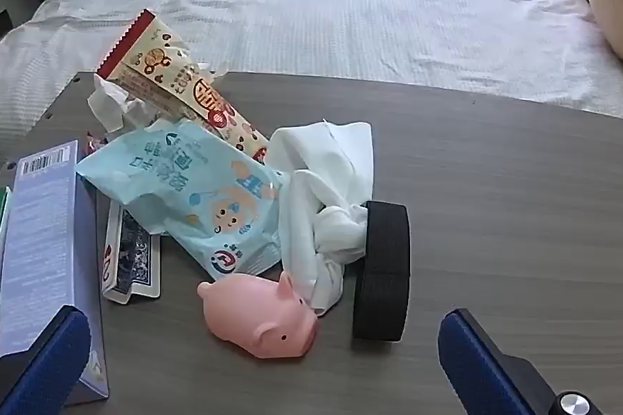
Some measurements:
Q: Image-space vertical direction needed to move the light blue wipes pack onto the snack wrapper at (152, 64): up or down?
A: up
Q: Fingers open to 7 cm. Is the light blue wipes pack too wide for them? (Y/N)
A: N
Q: Considering only horizontal position, should the snack wrapper be moved right or left to be centred in the frame?
A: right
